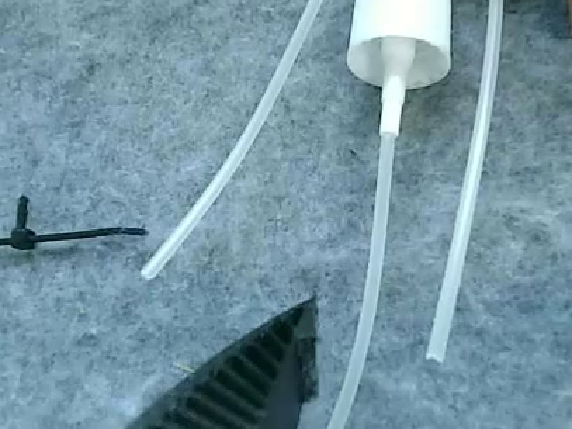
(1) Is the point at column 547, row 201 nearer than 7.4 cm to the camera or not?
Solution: No
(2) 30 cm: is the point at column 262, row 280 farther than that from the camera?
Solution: No
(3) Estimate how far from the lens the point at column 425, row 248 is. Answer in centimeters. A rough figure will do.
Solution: About 14 cm from the camera.
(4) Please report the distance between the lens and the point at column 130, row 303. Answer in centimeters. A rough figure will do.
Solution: Its depth is about 16 cm.
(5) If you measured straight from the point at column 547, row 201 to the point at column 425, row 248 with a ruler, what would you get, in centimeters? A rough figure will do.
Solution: That's roughly 3 cm.
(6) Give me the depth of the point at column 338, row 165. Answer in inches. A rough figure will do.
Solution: Estimated at 6 in.
